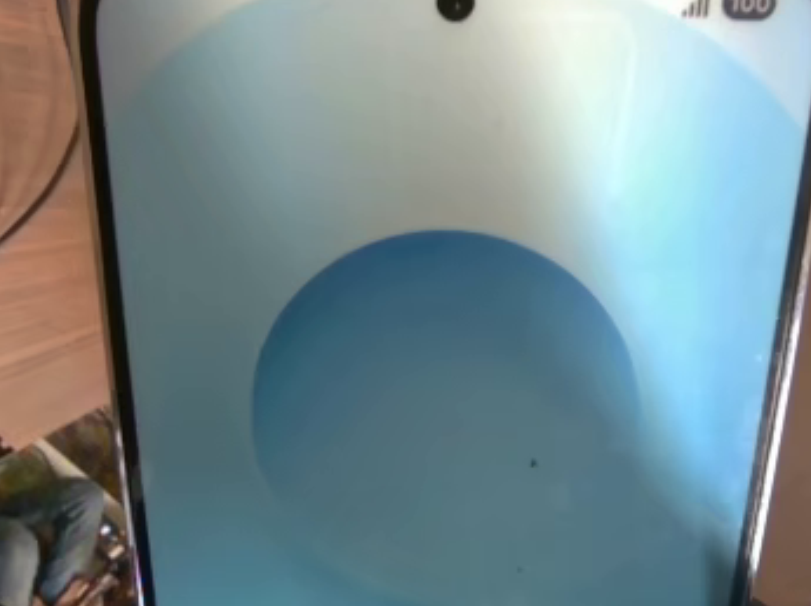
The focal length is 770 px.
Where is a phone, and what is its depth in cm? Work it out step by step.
Location: (459, 146)
Opposite edges: (111, 361), (788, 361)
Size in the image = 788 - 111 = 677 px
Real size ≈ 7.2 cm
Depth = focal length × real size / size in the image = 770 × 7.2 / 677 = 8.2 cm
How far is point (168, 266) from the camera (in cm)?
7.9
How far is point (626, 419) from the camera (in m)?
0.08
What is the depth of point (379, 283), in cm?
8.0
